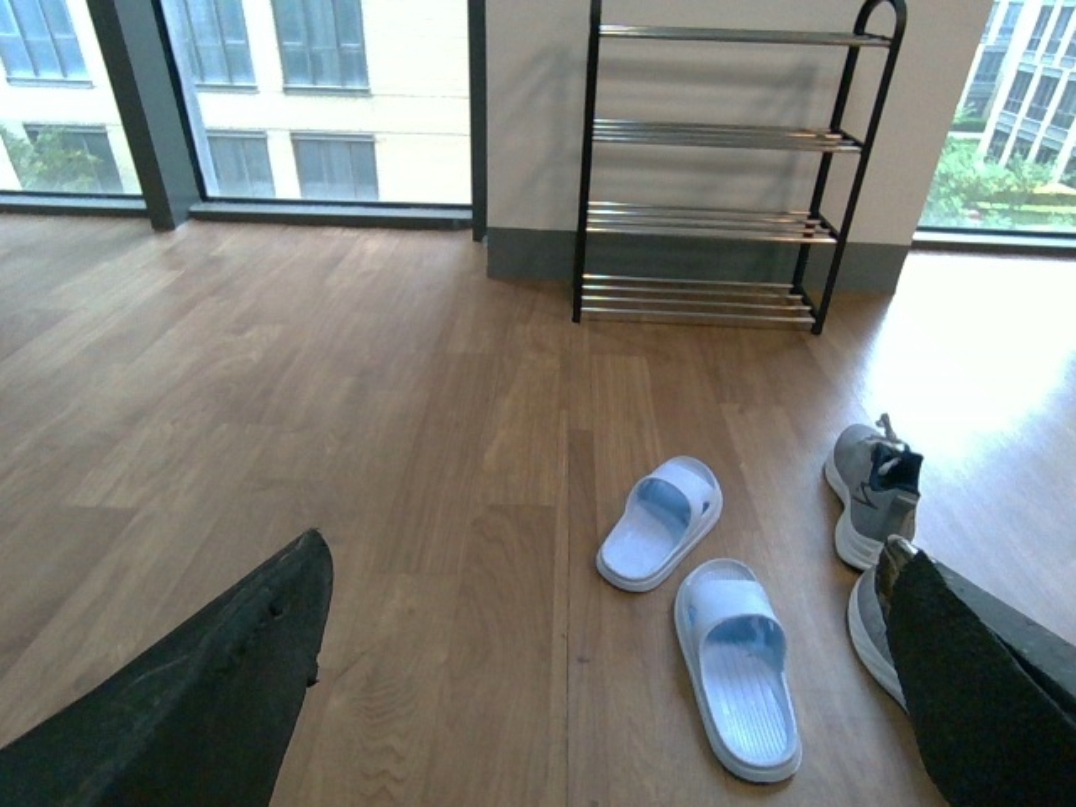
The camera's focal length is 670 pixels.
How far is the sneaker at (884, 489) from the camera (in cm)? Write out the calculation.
Real span ≈ 9.5 cm
Endpoints: (840, 496), (916, 485)
Span in pixels = √((916 - 840)² + (496 - 485)²) = 77 px
Distance = focal length × real span / span in pixels = 670 × 9.5 / 77 = 82.7 cm
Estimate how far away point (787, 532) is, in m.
0.825
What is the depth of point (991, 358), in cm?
121.8
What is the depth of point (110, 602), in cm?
73.0
